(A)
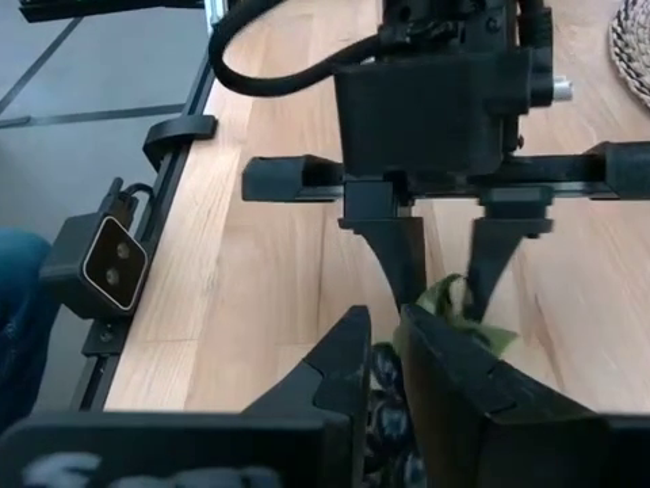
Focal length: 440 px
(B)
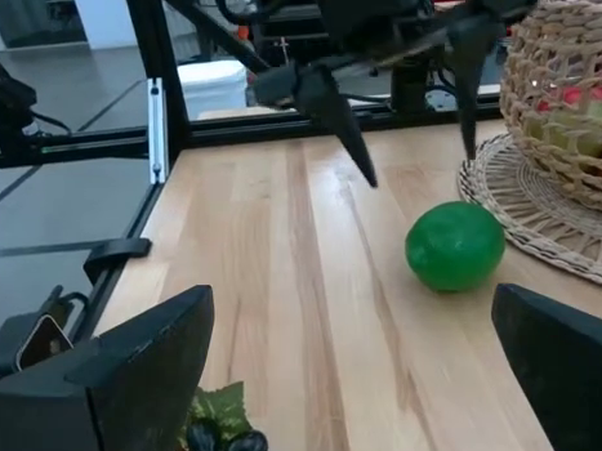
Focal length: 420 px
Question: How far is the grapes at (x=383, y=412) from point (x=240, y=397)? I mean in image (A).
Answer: approximately 8.9 centimeters

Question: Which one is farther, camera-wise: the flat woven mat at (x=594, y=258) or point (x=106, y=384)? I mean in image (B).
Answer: the flat woven mat at (x=594, y=258)

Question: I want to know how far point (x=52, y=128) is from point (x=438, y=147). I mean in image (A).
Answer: approximately 222.9 centimeters

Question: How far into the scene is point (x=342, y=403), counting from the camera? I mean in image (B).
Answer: approximately 25.1 centimeters

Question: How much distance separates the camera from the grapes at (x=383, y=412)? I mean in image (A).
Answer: approximately 16.0 centimeters

